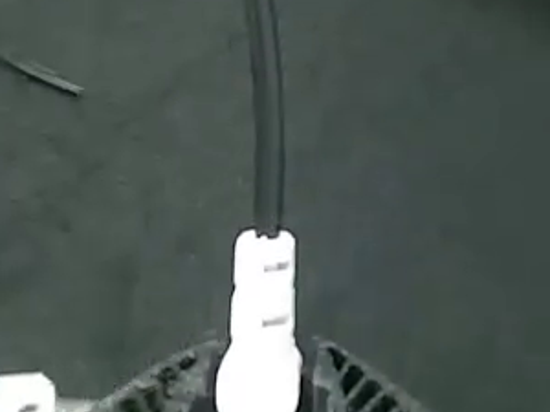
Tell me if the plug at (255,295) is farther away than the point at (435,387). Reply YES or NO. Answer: NO
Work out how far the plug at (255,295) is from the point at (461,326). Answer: 0.251 m
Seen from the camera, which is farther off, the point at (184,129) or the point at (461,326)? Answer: The point at (184,129)
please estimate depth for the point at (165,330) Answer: 0.352 m
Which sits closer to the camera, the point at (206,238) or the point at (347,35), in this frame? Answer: The point at (206,238)
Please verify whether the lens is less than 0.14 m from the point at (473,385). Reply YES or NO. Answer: NO
